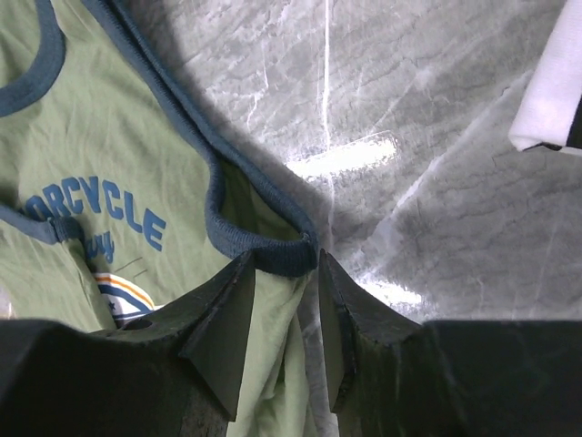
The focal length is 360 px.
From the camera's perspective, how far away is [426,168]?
5.75 inches

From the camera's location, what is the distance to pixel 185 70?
19.2 cm

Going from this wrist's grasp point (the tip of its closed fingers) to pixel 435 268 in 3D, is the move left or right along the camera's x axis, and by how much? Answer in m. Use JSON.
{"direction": "right", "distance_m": 0.064}

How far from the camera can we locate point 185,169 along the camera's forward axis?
0.203m

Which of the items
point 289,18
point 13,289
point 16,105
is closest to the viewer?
point 289,18

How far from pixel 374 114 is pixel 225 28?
88 millimetres

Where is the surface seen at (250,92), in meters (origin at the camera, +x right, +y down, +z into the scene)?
(-0.024, -0.061, 0.177)

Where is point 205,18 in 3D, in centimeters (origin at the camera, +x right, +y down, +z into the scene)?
(-4.7, -10.0, 18.0)

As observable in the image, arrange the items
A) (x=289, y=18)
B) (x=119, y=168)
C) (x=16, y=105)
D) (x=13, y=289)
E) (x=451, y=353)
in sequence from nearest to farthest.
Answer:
1. (x=451, y=353)
2. (x=289, y=18)
3. (x=119, y=168)
4. (x=16, y=105)
5. (x=13, y=289)

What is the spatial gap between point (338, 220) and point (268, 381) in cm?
9.2

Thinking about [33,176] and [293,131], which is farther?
[33,176]

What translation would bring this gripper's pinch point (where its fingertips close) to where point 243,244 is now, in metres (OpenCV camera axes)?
(-0.018, -0.006, 0.005)

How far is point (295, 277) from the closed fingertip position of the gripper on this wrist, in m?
0.011

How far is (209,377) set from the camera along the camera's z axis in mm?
82

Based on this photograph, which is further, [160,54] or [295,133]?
[160,54]

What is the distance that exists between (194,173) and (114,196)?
7.1cm

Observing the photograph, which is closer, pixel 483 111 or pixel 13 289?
pixel 483 111

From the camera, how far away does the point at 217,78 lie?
18.4 cm

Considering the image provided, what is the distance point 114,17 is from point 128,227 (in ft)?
0.403

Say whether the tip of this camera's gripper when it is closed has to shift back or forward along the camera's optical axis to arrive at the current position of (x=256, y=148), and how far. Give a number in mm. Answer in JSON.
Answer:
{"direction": "forward", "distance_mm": 32}

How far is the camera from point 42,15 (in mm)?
216

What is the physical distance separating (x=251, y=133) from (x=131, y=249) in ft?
0.407

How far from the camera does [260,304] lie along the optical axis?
0.545 ft

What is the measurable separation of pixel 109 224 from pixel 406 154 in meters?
0.202

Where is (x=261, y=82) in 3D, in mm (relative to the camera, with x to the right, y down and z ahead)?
(-18, -65, 173)

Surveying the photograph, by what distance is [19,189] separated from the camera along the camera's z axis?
284 mm

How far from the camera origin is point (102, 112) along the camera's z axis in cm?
22.2
